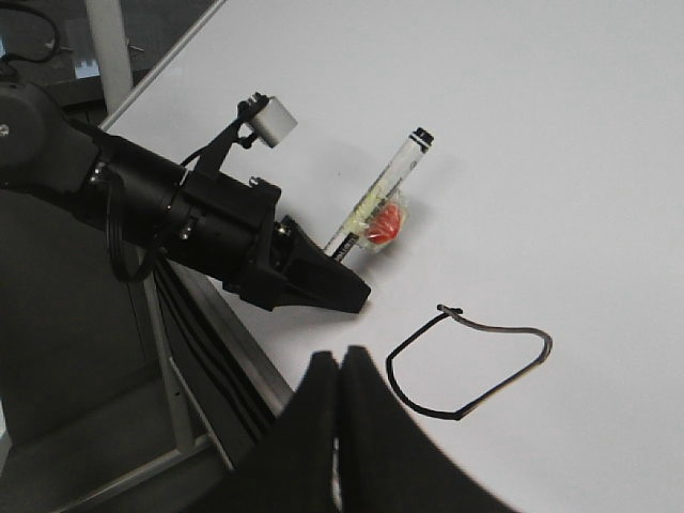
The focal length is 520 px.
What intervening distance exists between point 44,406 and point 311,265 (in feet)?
3.677

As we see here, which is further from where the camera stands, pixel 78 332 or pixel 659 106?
pixel 78 332

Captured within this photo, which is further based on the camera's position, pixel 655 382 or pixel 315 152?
pixel 315 152

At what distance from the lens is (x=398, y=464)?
0.235 feet

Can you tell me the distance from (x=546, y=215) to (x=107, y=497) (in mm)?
1080

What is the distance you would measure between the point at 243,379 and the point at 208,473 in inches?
33.91

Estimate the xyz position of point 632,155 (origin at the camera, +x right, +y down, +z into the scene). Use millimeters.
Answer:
(177, -56, 327)

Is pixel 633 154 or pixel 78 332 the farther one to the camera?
pixel 78 332

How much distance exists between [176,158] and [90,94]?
39.3 cm

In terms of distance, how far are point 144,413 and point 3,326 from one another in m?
0.372

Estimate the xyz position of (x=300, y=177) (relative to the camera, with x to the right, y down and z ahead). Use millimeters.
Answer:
(-40, -59, 456)

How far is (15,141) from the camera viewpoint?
10.40 inches

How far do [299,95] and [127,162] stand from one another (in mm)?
244

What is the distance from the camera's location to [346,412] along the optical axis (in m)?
0.090

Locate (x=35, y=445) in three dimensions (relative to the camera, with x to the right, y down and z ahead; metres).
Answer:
(-0.691, 0.445, 1.174)

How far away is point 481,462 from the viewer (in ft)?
0.957

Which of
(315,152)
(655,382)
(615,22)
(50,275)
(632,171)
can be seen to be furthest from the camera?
(50,275)

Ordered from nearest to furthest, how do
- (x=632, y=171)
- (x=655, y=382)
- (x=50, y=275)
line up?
(x=655, y=382) → (x=632, y=171) → (x=50, y=275)

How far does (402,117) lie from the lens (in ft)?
1.410

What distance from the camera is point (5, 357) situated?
106.2cm

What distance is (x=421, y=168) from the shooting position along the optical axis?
39.8cm

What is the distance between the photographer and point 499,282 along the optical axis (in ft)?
1.084

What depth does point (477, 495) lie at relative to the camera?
2.54 inches
